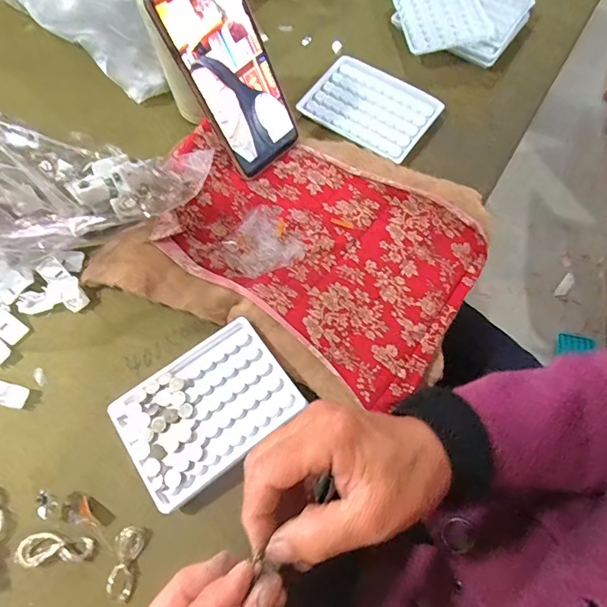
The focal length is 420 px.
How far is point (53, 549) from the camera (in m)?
0.31
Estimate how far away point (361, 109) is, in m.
0.45
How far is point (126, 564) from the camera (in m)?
0.30
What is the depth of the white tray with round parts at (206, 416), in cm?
34.1
